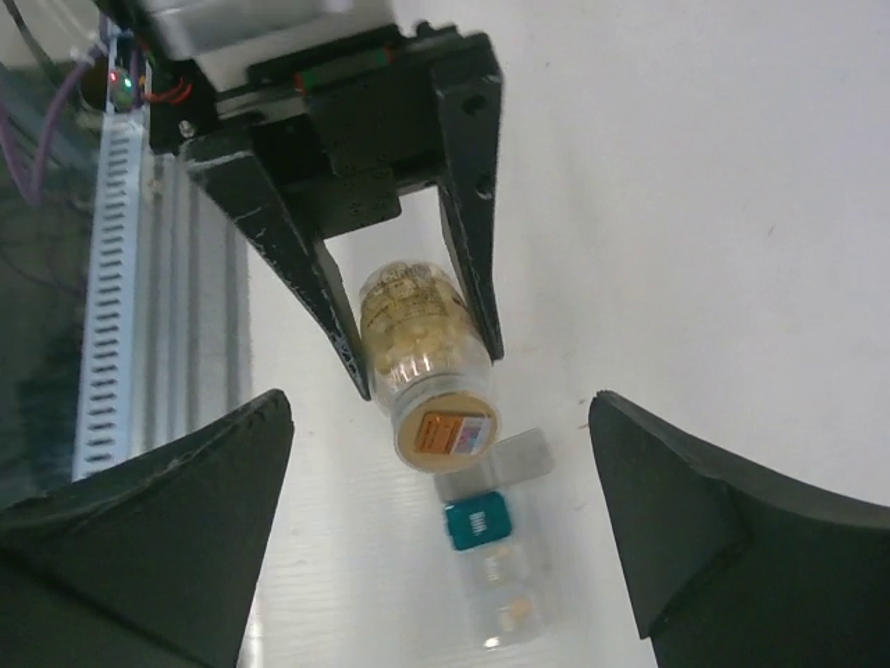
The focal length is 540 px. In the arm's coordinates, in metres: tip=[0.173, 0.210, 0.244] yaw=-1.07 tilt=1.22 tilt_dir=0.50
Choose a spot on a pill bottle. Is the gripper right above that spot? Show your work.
Pill bottle: at (427, 355)
Spot straight below the gripper: (444, 427)
Error right in the image ≈ -0.006 m
Error up in the image ≈ 0.027 m
Image right, in the arm's axes = (cos(yaw), sin(yaw)) = (cos(-1.07), sin(-1.07)) = (0.480, -0.877)
Image up, in the arm's axes = (-sin(yaw), cos(yaw)) = (0.877, 0.480)
Move = error right × image right + error up × image up = -0.006 × (0.480, -0.877) + 0.027 × (0.877, 0.480) = (0.021, 0.018) m
Target = tip + move = (0.173, 0.210) + (0.021, 0.018) = (0.194, 0.228) m
Length of the move = √(0.021² + 0.018²) = 0.028 m
Lined up (within 0.02 m)? 0.028 ≥ 0.02, so no
